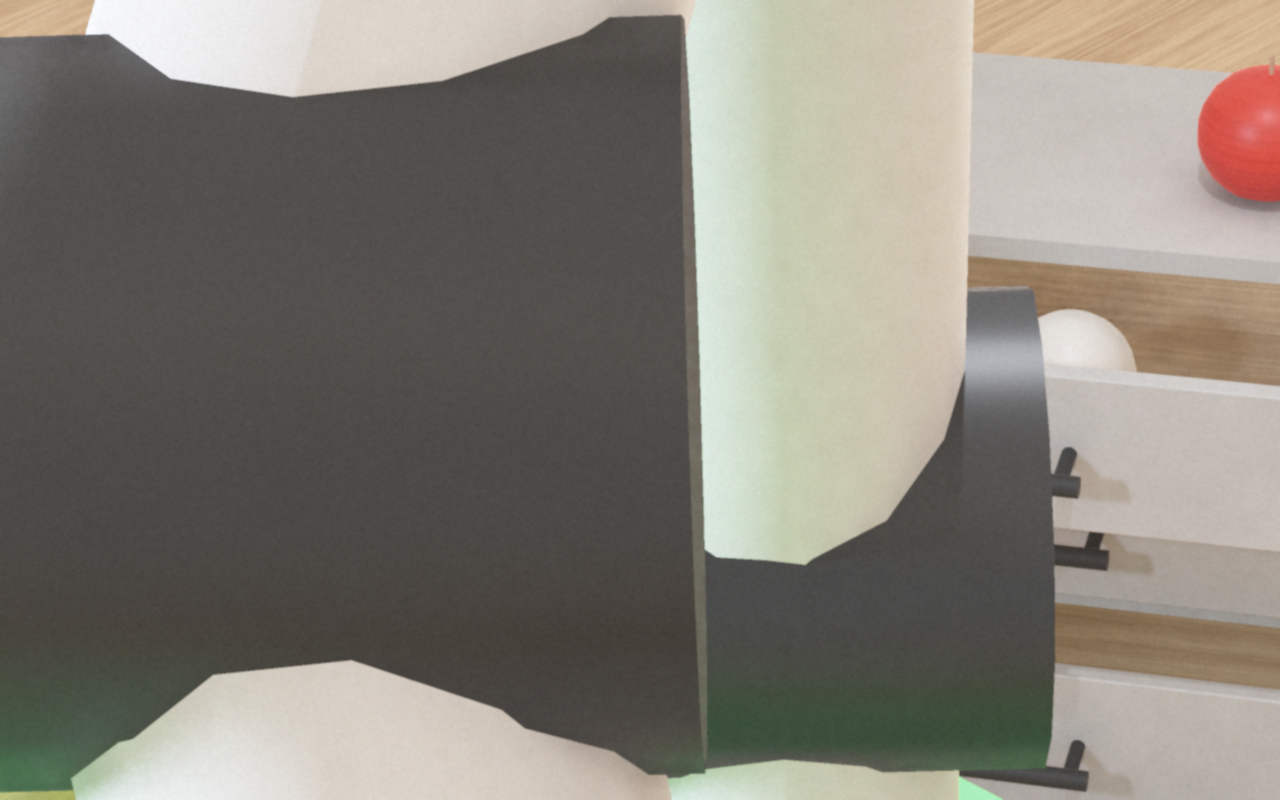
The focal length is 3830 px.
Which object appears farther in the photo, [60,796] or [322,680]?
[60,796]

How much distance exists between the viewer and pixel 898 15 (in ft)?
1.735

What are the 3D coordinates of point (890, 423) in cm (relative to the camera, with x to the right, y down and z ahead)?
(3.8, 0.4, 58.5)

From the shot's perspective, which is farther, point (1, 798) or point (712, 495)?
point (1, 798)

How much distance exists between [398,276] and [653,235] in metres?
0.025

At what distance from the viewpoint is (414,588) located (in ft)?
1.219

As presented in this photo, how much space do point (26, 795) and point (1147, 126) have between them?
4.360ft

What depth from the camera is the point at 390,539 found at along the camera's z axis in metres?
0.370

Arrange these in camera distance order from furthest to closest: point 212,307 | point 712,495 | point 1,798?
point 1,798 → point 712,495 → point 212,307

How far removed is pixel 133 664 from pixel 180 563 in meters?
0.013

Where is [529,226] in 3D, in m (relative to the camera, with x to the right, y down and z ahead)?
(-0.011, -0.017, 0.370)

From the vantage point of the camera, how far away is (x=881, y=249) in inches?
21.96

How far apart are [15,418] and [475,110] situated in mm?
54

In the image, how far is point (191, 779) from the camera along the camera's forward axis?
0.382 meters

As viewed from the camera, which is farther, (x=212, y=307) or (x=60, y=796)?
(x=60, y=796)

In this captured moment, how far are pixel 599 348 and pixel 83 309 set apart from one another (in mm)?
50

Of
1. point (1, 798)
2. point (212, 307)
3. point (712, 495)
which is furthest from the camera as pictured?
point (1, 798)

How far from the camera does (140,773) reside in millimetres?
385

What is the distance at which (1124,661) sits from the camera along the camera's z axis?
2.146 m

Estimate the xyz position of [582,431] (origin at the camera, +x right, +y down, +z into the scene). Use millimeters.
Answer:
(-5, 3, 366)

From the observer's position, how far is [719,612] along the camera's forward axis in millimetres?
602

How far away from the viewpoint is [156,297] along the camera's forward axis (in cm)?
37.0
